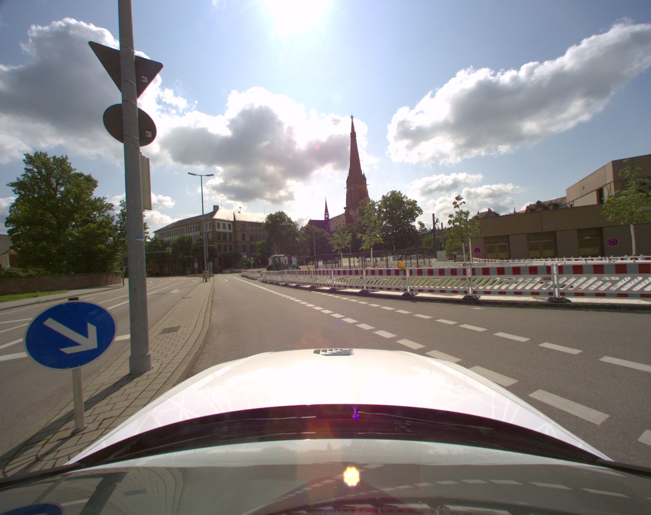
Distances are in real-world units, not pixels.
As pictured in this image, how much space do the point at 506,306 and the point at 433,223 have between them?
89.6 ft

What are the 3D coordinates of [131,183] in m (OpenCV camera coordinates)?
(-3.01, -1.08, 3.70)

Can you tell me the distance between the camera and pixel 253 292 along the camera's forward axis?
14.1m

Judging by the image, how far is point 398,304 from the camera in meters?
7.81

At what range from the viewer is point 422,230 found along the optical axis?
68.5m

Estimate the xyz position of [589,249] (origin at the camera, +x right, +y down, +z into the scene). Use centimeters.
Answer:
(1971, -51, 1851)

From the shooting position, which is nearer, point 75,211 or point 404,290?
point 404,290

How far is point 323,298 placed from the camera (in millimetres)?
9891

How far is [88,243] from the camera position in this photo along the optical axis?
131 ft

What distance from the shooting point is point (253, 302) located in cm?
973

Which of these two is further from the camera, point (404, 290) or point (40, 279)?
point (40, 279)

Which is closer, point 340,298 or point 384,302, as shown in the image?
point 384,302

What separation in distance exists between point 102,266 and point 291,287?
139ft

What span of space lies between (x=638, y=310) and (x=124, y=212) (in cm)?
6179

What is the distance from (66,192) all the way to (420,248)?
55.5 metres

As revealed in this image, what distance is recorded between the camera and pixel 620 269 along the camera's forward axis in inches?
251

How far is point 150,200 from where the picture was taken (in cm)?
385

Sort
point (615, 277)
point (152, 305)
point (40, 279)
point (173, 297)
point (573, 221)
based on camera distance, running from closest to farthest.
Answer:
1. point (615, 277)
2. point (152, 305)
3. point (173, 297)
4. point (573, 221)
5. point (40, 279)

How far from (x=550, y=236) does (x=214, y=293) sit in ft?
83.6

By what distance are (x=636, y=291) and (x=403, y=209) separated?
239 ft

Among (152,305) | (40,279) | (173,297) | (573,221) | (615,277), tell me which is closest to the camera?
(615,277)

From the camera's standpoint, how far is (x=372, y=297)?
32.6 feet

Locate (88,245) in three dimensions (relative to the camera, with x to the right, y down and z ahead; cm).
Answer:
(-3992, -173, 4024)
